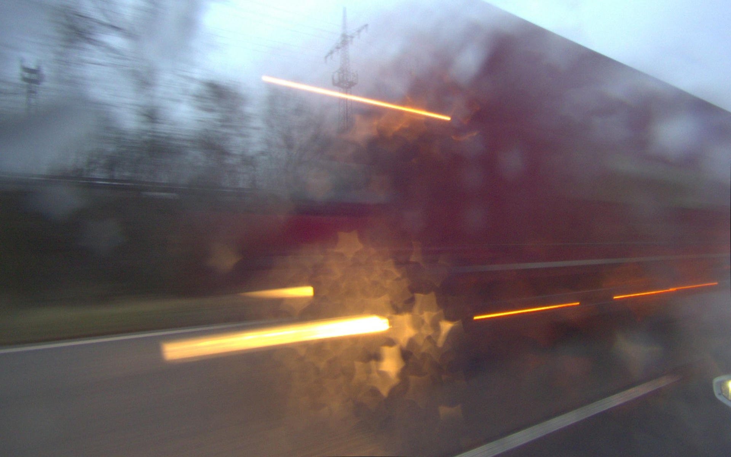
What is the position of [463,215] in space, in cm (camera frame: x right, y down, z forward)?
(94, -15, 371)

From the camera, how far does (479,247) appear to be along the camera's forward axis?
3788 mm

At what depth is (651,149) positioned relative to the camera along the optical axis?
525 centimetres

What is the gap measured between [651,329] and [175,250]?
10700 mm

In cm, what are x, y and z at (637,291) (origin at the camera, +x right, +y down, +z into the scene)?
(387, 82, 537)

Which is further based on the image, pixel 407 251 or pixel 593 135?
pixel 593 135

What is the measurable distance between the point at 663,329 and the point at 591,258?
97.1 inches

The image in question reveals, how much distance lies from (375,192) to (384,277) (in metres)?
0.95

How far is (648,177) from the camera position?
523cm

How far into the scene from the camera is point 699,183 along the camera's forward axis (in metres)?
6.11

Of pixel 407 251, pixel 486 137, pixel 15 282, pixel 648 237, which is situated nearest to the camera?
pixel 407 251

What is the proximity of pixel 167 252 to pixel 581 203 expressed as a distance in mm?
10140

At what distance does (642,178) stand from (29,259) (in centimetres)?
1242

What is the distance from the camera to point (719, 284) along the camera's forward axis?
6.47 metres

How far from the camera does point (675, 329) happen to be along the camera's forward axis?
569 cm

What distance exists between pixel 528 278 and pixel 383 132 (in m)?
2.54

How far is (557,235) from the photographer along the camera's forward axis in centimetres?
421

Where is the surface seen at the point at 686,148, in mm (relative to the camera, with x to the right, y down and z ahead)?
(4892, -1222, 5758)

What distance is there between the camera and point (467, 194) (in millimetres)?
3386

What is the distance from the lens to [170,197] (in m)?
10.1

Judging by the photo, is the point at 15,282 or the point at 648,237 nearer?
the point at 648,237

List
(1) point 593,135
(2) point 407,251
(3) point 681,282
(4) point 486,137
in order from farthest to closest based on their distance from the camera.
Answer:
(3) point 681,282 → (1) point 593,135 → (4) point 486,137 → (2) point 407,251

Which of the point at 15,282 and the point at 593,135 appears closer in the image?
the point at 593,135
